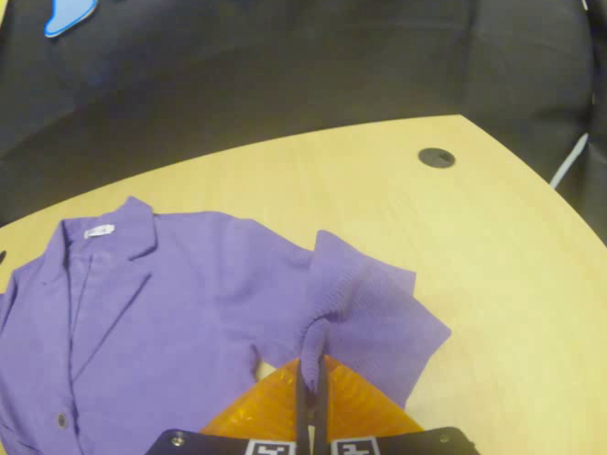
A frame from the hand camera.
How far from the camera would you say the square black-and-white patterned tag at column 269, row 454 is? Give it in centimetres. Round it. 5
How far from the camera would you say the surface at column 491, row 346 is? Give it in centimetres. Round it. 17
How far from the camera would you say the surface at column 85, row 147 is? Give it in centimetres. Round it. 43
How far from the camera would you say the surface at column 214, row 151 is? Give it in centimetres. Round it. 50
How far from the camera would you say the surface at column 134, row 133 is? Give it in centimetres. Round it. 43
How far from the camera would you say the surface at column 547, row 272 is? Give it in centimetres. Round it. 21
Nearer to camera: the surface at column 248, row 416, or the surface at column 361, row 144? surface at column 248, row 416
